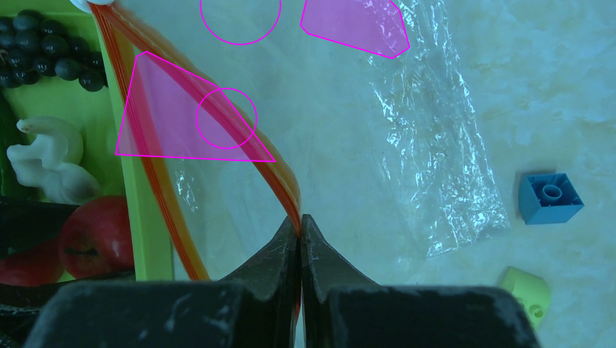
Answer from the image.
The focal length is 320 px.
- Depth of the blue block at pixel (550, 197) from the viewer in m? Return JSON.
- {"value_m": 0.248}
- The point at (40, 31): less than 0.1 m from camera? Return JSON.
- {"value": false}
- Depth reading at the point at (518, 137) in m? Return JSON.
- {"value_m": 0.267}
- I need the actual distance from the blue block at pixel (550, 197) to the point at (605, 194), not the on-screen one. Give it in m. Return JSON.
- {"value_m": 0.061}
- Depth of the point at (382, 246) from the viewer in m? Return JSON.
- {"value_m": 0.291}
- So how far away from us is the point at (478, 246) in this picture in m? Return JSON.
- {"value_m": 0.282}
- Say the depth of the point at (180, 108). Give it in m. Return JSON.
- {"value_m": 0.295}
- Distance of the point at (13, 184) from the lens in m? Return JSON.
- {"value_m": 0.296}
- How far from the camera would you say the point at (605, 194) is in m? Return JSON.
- {"value_m": 0.265}
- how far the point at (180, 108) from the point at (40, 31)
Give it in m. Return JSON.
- {"value_m": 0.123}
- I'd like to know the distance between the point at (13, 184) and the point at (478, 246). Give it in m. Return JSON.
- {"value_m": 0.435}
